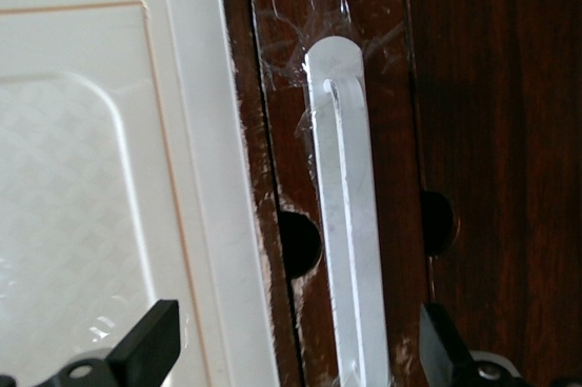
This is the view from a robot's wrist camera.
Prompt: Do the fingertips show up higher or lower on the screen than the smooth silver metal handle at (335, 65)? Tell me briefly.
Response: The fingertips are lower in the image.

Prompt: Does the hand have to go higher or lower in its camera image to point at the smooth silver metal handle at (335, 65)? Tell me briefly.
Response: Move up in the image.

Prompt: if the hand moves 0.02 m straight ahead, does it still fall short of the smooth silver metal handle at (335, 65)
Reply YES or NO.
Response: YES

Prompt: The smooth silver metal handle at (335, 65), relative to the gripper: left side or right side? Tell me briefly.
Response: Hmm, right.

